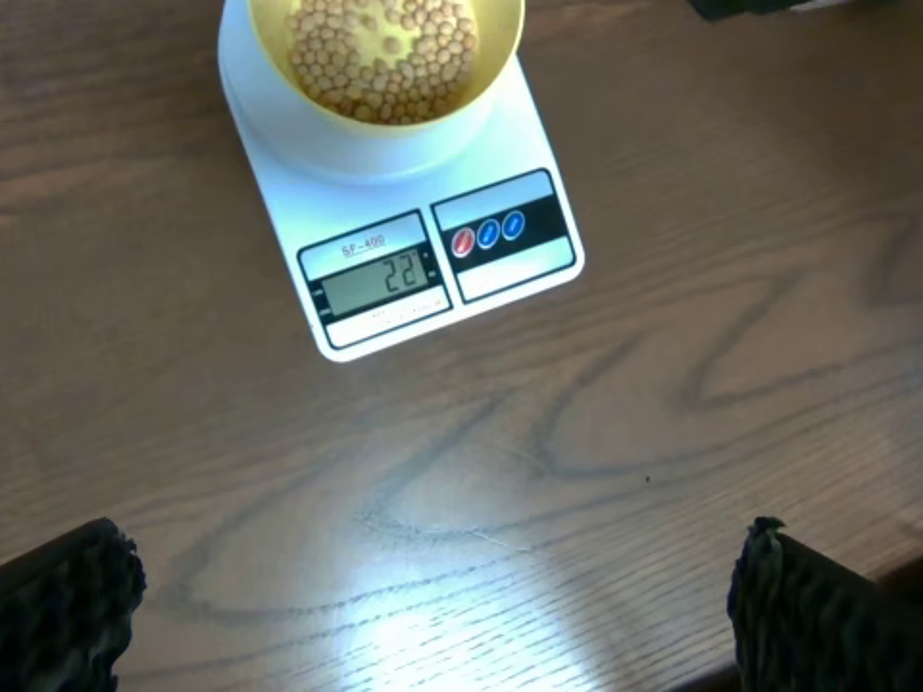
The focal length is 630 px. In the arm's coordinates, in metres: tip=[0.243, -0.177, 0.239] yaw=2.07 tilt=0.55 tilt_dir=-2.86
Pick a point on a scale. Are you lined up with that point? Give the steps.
Scale: pixel (425, 229)
Going straight down, the gripper lands at: (378, 441)
Offset right in the picture ≈ 0.022 m
Offset up in the picture ≈ 0.111 m
Picture right, in the arm's axes = (cos(yaw), sin(yaw)) = (cos(2.07), sin(2.07)) = (-0.479, 0.878)
Picture up, in the arm's axes = (-sin(yaw), cos(yaw)) = (-0.878, -0.479)
Move = offset right * picture right + offset up * picture up = 0.022 * (-0.479, 0.878) + 0.111 * (-0.878, -0.479) = (-0.108, -0.034) m
New position = tip + move = (0.243, -0.177) + (-0.108, -0.034) = (0.135, -0.211) m
Distance to move = sqrt((-0.108)^2 + (-0.034)^2) = 0.113 m
Lined up (within 0.02 m)? 0.113 >= 0.02, so no
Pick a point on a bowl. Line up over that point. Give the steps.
Bowl: pixel (506, 31)
Going straight down, the gripper lands at: (378, 441)
Offset right in the picture ≈ 0.051 m
Offset up in the picture ≈ 0.190 m
Picture right, in the arm's axes = (cos(yaw), sin(yaw)) = (cos(2.07), sin(2.07)) = (-0.479, 0.878)
Picture up, in the arm's axes = (-sin(yaw), cos(yaw)) = (-0.878, -0.479)
Move = offset right * picture right + offset up * picture up = 0.051 * (-0.479, 0.878) + 0.190 * (-0.878, -0.479) = (-0.191, -0.046) m
New position = tip + move = (0.243, -0.177) + (-0.191, -0.046) = (0.052, -0.223) m
Distance to move = sqrt((-0.191)^2 + (-0.046)^2) = 0.196 m
Already lined up (within 0.02 m)? 0.196 >= 0.02, so no
